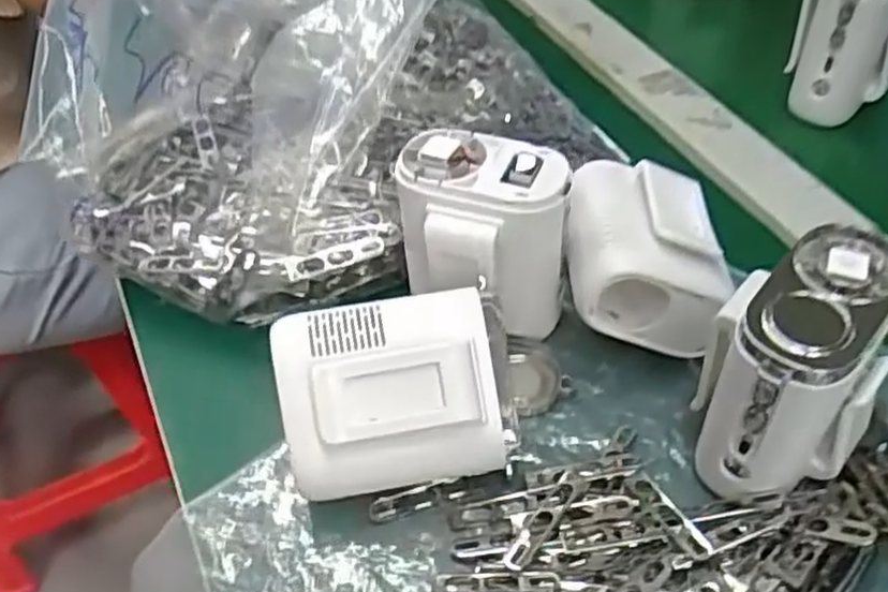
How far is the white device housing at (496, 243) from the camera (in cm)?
31.8
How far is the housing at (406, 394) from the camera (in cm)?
28.8
